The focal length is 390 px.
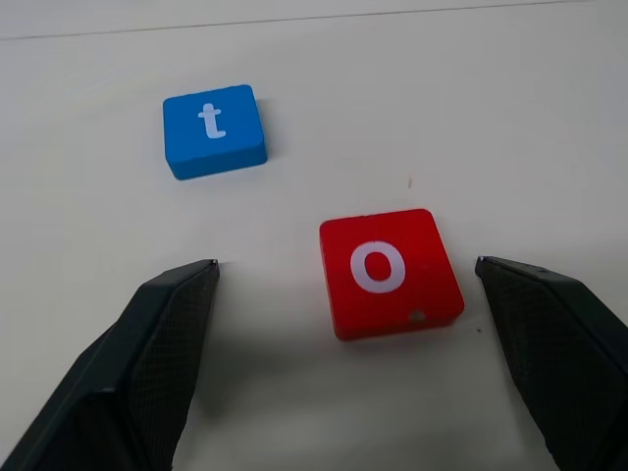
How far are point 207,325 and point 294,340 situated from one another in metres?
0.022

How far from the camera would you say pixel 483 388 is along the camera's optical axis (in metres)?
0.089

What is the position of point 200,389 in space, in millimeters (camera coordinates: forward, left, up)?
(89, 25, -35)

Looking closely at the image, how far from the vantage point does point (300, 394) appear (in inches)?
3.49

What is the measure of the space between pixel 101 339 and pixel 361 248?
60mm

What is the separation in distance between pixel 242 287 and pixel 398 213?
0.046 meters

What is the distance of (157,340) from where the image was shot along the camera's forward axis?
0.211ft

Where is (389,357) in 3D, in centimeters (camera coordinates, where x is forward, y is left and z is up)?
(9.3, -1.9, -3.0)

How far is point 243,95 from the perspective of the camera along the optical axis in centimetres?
12.6

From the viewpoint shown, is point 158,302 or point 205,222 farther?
point 205,222

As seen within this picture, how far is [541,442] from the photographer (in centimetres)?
8.3

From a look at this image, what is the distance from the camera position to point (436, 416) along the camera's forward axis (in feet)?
0.282

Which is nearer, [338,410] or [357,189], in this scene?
[338,410]

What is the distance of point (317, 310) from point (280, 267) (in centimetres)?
1.6

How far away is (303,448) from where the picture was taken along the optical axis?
0.082m

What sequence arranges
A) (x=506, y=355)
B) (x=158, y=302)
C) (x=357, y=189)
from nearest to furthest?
(x=158, y=302), (x=506, y=355), (x=357, y=189)

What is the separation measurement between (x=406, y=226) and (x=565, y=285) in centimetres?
3.8

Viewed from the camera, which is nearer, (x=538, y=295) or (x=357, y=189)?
(x=538, y=295)

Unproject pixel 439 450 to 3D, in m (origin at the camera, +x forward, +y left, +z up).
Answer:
(0.082, -0.028, -0.046)

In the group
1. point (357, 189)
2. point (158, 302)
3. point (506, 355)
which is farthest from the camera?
point (357, 189)

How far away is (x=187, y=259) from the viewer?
10.8 cm

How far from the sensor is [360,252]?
0.316 ft

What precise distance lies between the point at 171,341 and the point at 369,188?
0.075 meters
